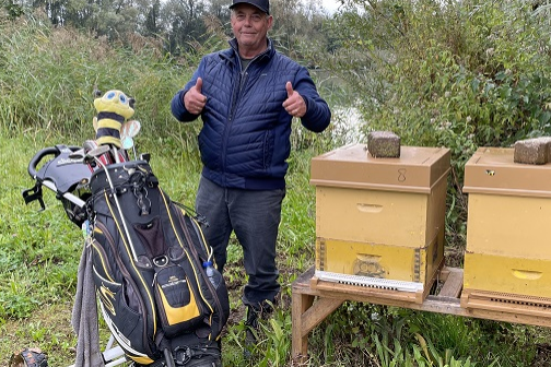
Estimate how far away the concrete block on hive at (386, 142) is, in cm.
253.9
